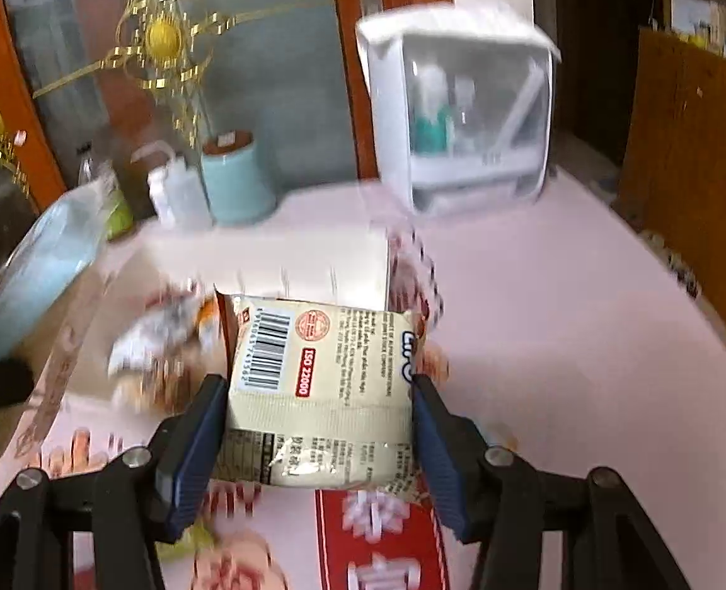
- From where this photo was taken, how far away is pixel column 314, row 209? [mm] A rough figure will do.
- The camera is 608 mm from pixel column 314, row 209.
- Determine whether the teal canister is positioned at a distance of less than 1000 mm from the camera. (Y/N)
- Y
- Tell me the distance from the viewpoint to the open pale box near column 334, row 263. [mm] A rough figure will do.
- Roughly 432 mm.
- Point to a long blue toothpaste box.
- No long blue toothpaste box in view, so I can't say.
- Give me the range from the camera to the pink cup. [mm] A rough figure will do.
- I'd need a view that shows the pink cup, and this one doesn't.
